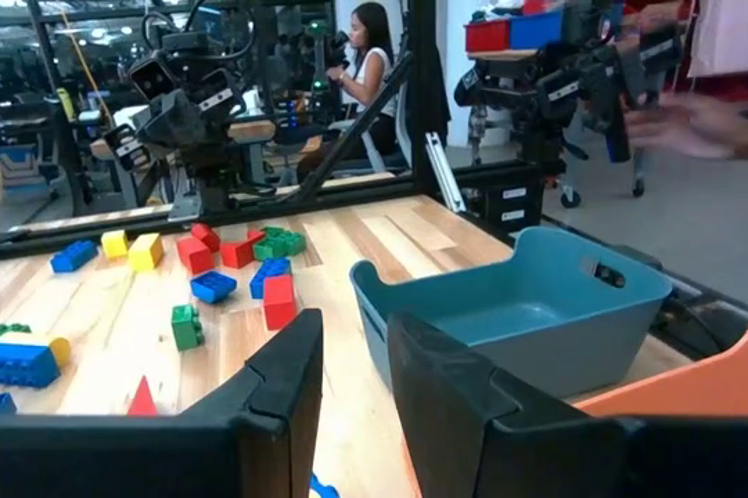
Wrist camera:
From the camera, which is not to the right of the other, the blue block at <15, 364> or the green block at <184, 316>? the blue block
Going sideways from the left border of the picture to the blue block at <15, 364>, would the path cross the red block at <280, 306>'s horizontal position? no
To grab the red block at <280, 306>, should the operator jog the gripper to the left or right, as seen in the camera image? left
